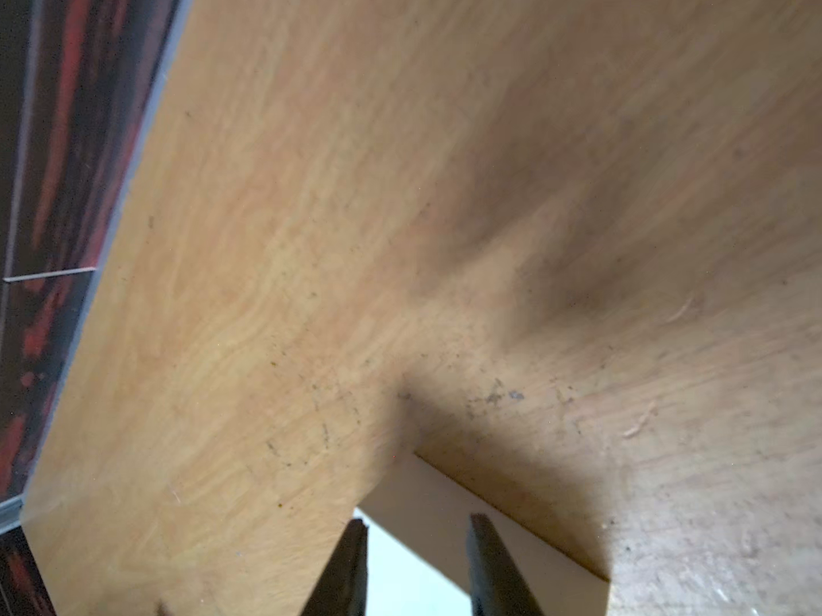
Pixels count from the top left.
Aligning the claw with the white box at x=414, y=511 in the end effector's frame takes 0.001 m to the left and 0.025 m down.
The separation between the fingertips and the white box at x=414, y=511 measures 0.038 m.
